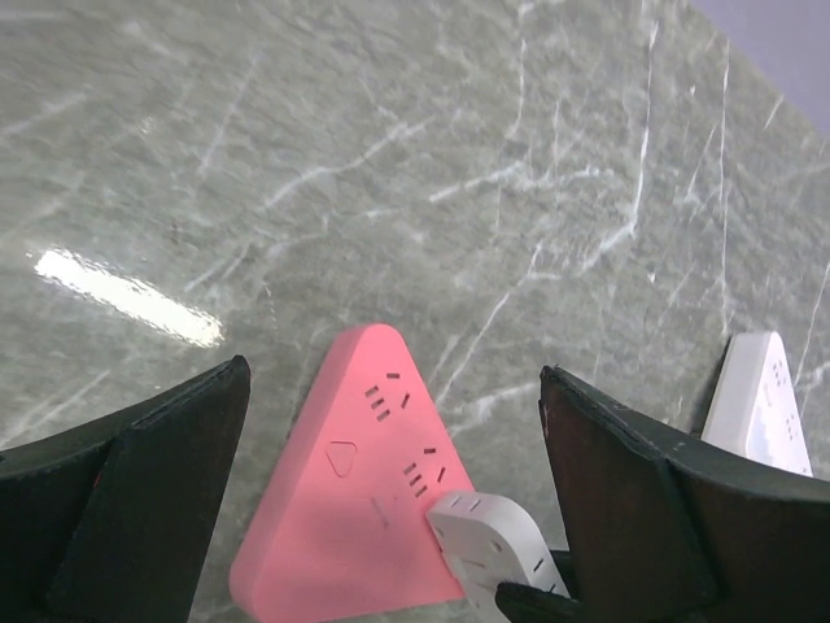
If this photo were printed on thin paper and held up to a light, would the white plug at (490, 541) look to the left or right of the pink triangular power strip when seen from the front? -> right
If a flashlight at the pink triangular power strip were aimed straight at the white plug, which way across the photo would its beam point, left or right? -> right
